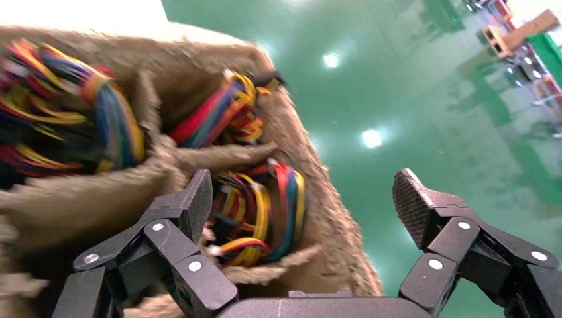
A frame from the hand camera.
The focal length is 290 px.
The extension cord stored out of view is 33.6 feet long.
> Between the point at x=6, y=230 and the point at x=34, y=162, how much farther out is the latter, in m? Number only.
0.040
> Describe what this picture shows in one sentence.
A black two-fingered gripper is held over a brown divided container holding bundles of multicolored wires, with a shiny green floor beyond it.
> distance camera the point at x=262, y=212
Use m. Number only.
0.226
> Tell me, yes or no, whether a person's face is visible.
No, no face is visible.
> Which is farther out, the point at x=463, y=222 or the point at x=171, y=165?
point at x=171, y=165
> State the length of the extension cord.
33.6 feet
